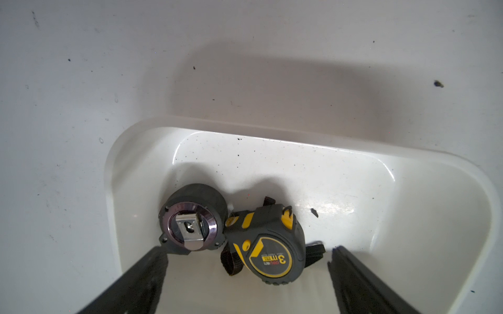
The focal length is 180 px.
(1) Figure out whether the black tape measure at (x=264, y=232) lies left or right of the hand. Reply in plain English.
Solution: Compared with the jaws, the black tape measure at (x=264, y=232) is off to the right.
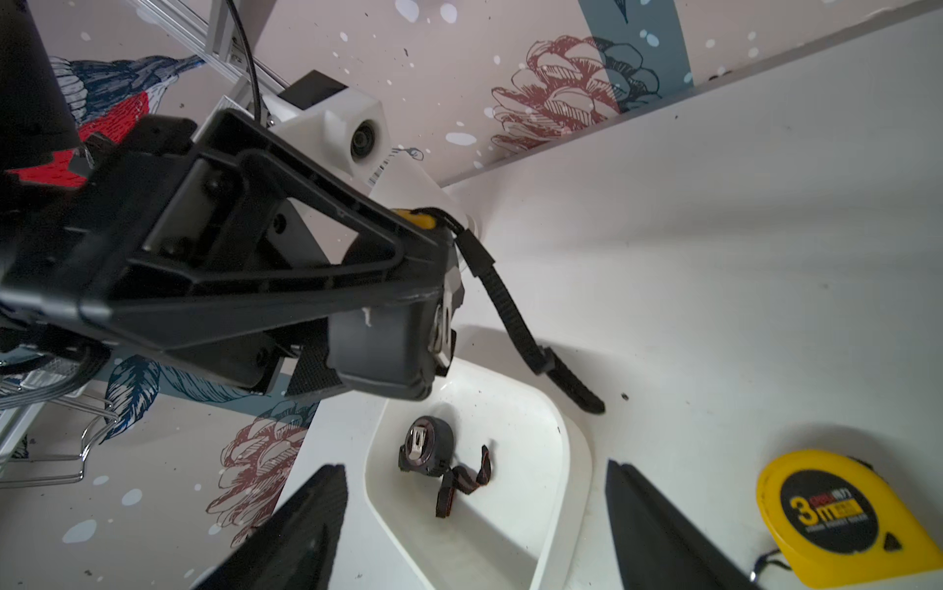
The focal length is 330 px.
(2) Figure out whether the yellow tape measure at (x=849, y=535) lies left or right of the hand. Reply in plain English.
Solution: Compared with the jaws, the yellow tape measure at (x=849, y=535) is off to the right.
